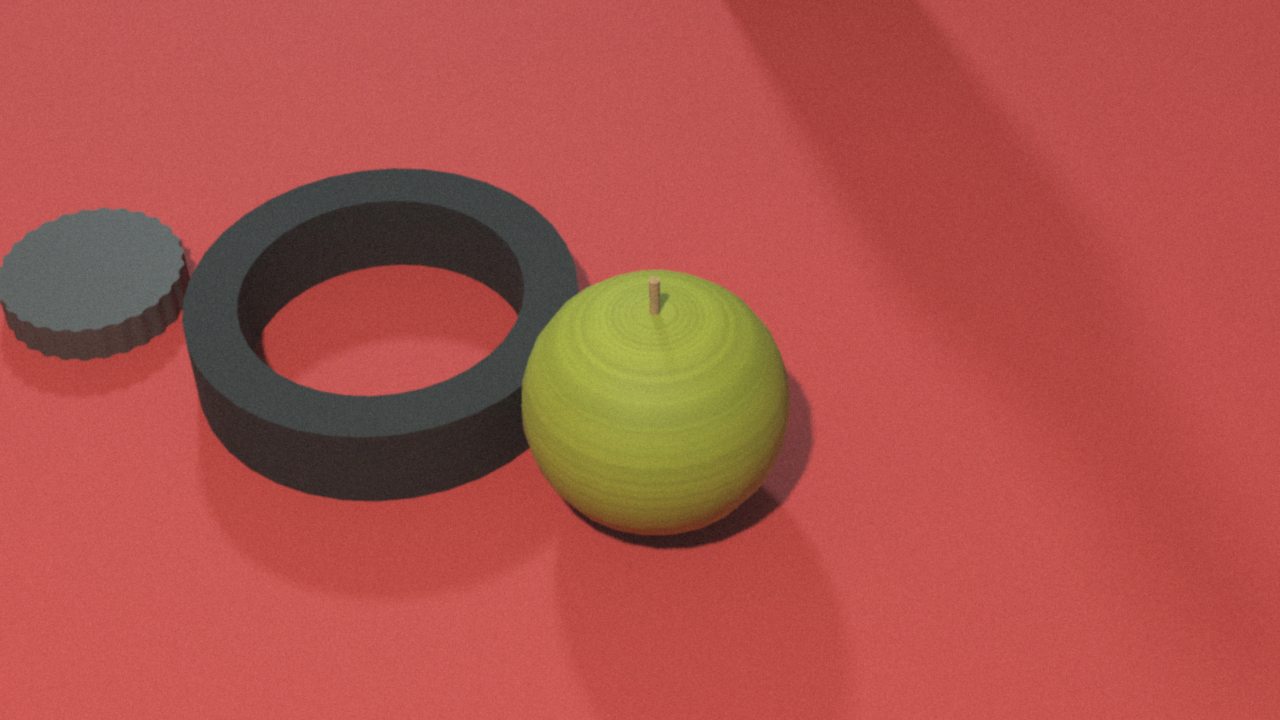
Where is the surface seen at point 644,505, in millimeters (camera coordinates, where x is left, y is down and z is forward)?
(-1, 34, 476)

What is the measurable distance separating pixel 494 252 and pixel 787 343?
0.085 m

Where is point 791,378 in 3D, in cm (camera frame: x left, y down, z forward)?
(-4.1, 0.5, 54.7)

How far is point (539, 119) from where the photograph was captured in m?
0.628

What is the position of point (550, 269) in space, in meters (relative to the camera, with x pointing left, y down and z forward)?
(0.024, -0.024, 0.543)

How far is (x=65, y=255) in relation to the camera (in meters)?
0.569

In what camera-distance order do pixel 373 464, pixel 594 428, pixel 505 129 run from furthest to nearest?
pixel 505 129 → pixel 373 464 → pixel 594 428

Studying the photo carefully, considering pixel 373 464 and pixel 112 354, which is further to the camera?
pixel 112 354

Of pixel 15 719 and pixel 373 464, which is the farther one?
pixel 373 464

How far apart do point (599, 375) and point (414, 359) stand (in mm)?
99

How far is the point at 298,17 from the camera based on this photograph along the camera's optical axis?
2.194 ft

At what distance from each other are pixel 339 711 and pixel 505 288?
0.468 feet

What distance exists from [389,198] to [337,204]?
0.014m

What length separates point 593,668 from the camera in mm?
479

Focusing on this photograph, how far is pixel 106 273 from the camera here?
56.4 centimetres

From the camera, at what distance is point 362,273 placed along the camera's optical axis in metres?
0.579

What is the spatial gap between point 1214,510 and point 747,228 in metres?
0.158

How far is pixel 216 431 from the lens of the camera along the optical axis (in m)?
0.531

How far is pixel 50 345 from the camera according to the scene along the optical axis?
55.3cm

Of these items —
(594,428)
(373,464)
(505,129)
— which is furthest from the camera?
(505,129)

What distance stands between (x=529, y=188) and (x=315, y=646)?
17.5cm

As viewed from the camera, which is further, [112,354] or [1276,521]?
[112,354]

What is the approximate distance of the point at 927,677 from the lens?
0.476 metres
